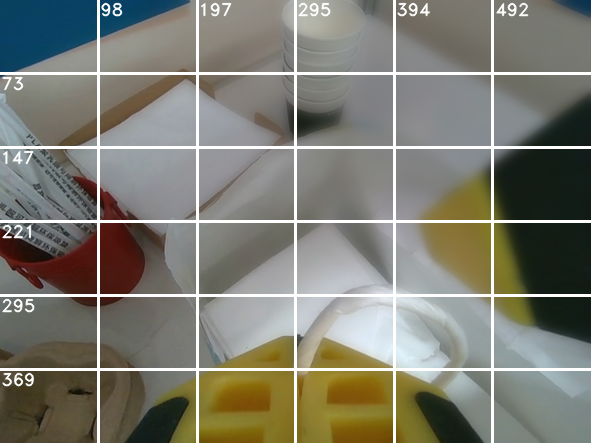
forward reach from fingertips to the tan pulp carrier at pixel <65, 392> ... 5.7 inches.
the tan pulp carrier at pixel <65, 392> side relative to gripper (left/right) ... Left.
